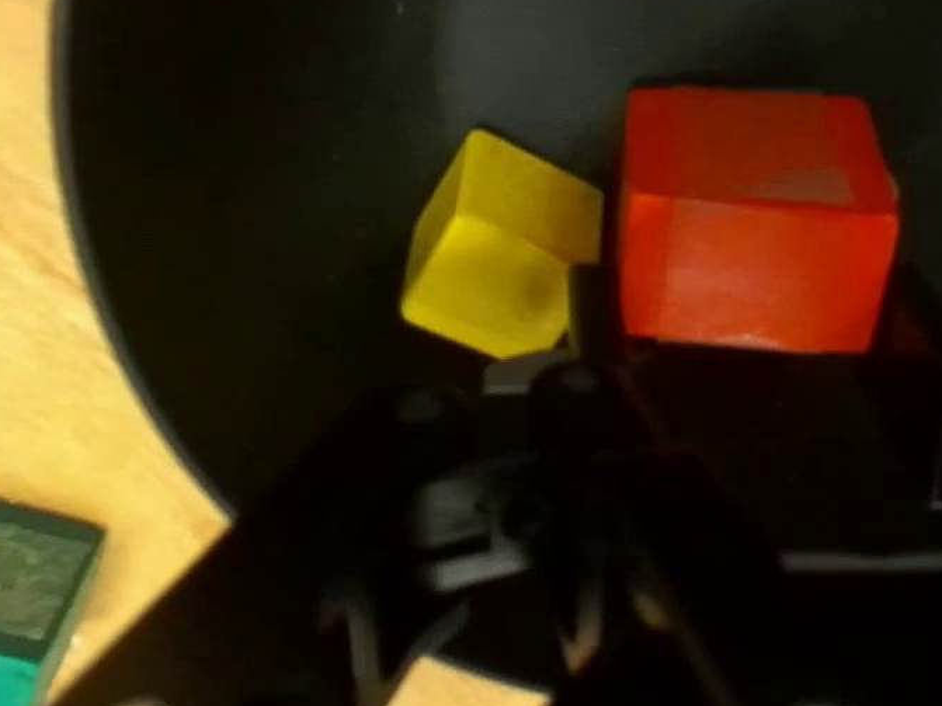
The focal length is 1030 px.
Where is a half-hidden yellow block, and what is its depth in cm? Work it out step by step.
Position in the image: (508, 222)
Opposite edges: (461, 343), (543, 161)
Size in the image = sqrt((543 - 461)^2 + (343 - 161)^2) = 200 px
Real size ≈ 3.5 cm
Depth = focal length * real size / size in the image = 1030 * 3.5 / 200 = 18.0 cm
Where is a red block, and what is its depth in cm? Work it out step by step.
Position in the image: (758, 204)
Opposite edges: (621, 213), (897, 227)
Size in the image = sqrt((897 - 621)^2 + (227 - 213)^2) = 276 px
Real size ≈ 4.0 cm
Depth = focal length * real size / size in the image = 1030 * 4.0 / 276 = 14.9 cm
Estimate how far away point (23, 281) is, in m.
0.187
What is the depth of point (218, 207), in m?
0.143
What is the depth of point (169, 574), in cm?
21.6
